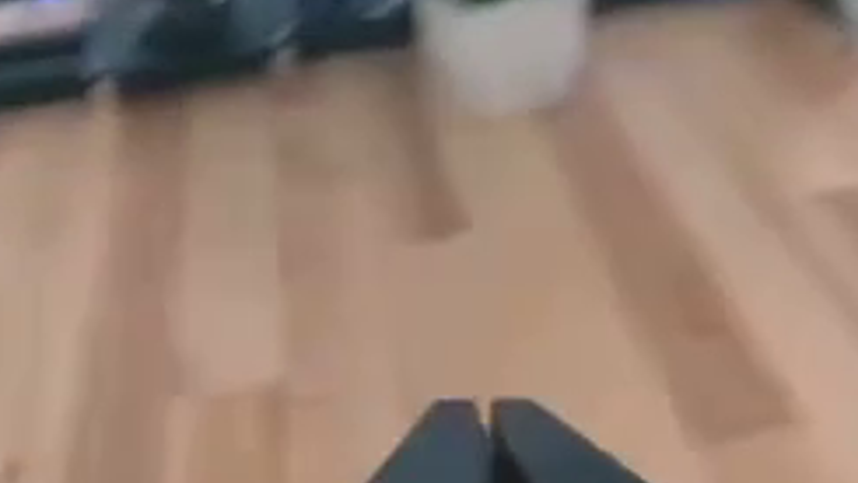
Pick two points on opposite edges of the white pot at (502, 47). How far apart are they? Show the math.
True span ~ 8.3 cm
Edges: (425, 50), (586, 46)
Apparent span = sqrt((586 - 425)**2 + (50 - 46)**2) = 161 px
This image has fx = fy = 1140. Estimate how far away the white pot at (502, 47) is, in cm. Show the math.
Distance = focal length * true span / apparent span = 1140 * 8.3 / 161 = 58.8 cm
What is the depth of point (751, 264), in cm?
45.9
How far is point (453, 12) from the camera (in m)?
0.551
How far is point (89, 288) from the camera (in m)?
0.506
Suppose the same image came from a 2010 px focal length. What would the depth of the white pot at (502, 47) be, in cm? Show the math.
Distance = focal length * true span / apparent span = 2010 * 8.3 / 161 = 103.6 cm
